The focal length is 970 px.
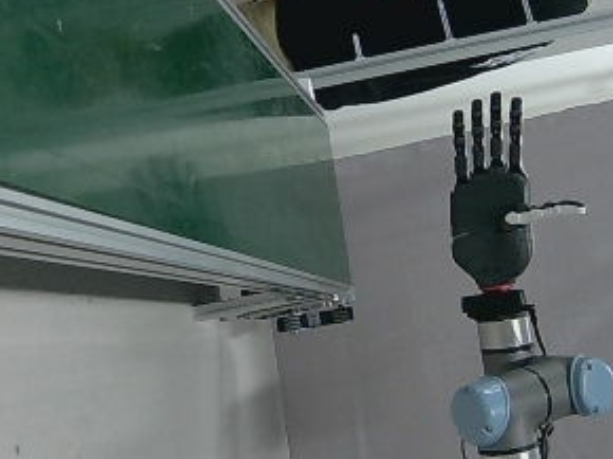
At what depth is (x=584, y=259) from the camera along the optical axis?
1.680 meters

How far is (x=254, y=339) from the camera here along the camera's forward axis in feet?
5.425

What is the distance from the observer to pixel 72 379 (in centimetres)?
94.1

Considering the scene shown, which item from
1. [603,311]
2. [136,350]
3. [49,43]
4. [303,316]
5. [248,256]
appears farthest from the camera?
[603,311]

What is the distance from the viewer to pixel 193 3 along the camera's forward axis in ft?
2.736

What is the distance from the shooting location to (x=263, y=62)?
1095 mm

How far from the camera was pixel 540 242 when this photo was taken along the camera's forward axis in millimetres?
1701

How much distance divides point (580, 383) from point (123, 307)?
575mm

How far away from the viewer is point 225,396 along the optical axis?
143.0cm

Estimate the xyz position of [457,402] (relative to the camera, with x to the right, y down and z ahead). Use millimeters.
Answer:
(183, 208, 1194)

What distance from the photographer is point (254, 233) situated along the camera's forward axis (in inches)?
36.09

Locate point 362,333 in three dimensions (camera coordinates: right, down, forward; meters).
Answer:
(0.100, 0.184, 1.760)

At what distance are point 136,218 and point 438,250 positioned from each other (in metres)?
1.194

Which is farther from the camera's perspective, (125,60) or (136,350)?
(136,350)

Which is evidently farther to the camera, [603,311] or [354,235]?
[354,235]

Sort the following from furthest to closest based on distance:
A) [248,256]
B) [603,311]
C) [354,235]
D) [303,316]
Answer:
[354,235]
[603,311]
[303,316]
[248,256]

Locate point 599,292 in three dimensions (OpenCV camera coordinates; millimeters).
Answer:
(500, 108, 1670)

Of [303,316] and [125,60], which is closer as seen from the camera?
[125,60]

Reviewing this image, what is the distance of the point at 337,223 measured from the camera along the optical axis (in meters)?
1.454

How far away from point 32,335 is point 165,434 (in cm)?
32.6

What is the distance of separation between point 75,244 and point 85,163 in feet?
0.161

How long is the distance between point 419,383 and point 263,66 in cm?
81.8

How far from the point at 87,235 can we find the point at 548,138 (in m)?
1.325
